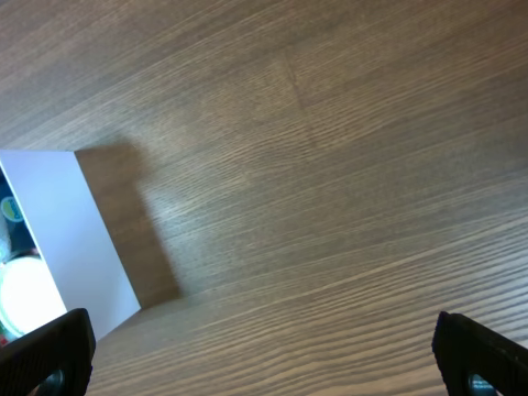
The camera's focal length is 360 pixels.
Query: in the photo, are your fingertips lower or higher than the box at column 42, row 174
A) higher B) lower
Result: B) lower
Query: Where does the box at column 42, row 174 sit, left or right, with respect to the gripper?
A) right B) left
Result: B) left
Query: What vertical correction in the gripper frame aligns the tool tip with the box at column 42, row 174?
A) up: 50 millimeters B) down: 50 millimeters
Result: B) down: 50 millimeters
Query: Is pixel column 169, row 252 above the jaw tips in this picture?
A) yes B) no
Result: A) yes
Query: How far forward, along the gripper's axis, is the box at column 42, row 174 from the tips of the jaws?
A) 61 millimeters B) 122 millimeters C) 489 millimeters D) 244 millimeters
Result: D) 244 millimeters
